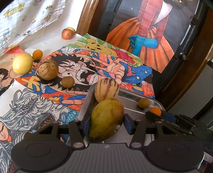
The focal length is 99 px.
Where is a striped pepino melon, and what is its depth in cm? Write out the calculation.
Pixel: (106, 89)
Opposite edges: (94, 92), (118, 86)
Size in pixels = √((118 - 94)² + (92 - 86)²) = 25 px
True size ≈ 4.8 cm
Distance = focal length · true size / size in pixels = 99 · 4.8 / 25 = 19.0 cm
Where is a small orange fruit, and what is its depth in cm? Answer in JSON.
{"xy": [37, 54], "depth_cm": 22.0}
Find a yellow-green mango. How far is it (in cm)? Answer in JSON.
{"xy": [106, 118], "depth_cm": 12.1}
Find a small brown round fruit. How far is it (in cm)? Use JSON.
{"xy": [143, 102], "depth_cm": 22.0}
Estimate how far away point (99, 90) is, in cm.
18.2
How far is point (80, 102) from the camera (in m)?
0.19
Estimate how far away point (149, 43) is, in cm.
67.2
